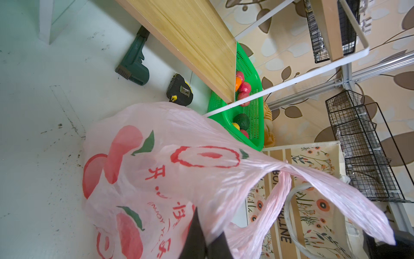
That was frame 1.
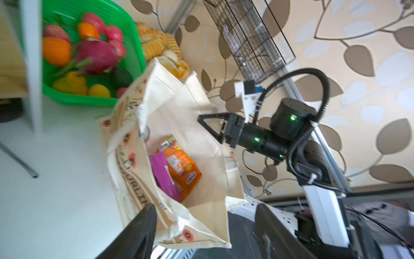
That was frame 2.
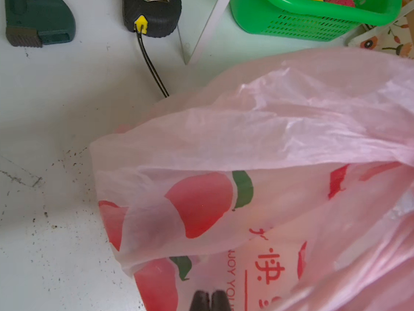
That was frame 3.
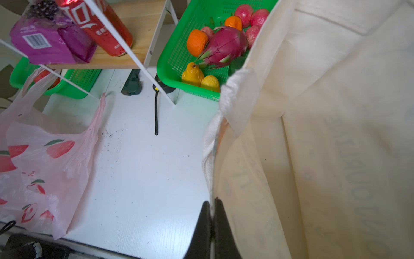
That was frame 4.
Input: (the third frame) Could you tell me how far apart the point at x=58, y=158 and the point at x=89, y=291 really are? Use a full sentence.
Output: From the point at x=58, y=158 to the point at x=89, y=291 it is 12.6 cm.
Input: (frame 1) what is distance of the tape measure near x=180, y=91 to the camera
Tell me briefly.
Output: The tape measure near x=180, y=91 sits 37.6 cm from the camera.
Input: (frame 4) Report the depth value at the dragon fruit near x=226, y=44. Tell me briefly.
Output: The dragon fruit near x=226, y=44 sits 38.2 cm from the camera.
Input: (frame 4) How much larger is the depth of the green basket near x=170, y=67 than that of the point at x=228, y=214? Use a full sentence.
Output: The front-to-back separation from the point at x=228, y=214 back to the green basket near x=170, y=67 is 25.3 cm.
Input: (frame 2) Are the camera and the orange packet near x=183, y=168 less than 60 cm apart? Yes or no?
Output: Yes.
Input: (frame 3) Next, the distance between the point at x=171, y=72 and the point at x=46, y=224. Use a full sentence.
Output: A straight line from the point at x=171, y=72 to the point at x=46, y=224 would be 20.9 cm long.
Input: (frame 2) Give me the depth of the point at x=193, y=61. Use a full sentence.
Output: The point at x=193, y=61 appears at a camera distance of 78.8 cm.
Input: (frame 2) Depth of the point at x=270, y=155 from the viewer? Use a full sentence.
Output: Looking through the camera, the point at x=270, y=155 is about 31.0 cm away.
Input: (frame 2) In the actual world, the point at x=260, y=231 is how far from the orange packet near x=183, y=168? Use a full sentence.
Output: The estimated distance from the orange packet near x=183, y=168 to the point at x=260, y=231 is 31.4 cm.
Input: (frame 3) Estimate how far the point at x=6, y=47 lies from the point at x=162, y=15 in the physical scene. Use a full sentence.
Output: The distance separating the point at x=162, y=15 and the point at x=6, y=47 is roughly 16.5 cm.
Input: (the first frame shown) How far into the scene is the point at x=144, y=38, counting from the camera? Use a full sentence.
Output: The camera sees the point at x=144, y=38 at a depth of 35.0 cm.
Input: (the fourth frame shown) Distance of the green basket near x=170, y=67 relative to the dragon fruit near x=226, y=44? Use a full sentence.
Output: The vector from the dragon fruit near x=226, y=44 to the green basket near x=170, y=67 has a length of 15.5 cm.
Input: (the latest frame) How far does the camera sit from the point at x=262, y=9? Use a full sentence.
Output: Looking through the camera, the point at x=262, y=9 is about 43.0 cm away.
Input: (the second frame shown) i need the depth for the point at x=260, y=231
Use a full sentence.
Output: Measured from the camera, the point at x=260, y=231 is 8.6 cm away.
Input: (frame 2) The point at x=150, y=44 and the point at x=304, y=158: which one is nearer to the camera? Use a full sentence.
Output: The point at x=150, y=44 and the point at x=304, y=158 differ in depth, and the closer of them is the point at x=304, y=158.
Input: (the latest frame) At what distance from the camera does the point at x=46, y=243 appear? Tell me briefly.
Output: The point at x=46, y=243 is at a depth of 37.4 cm.
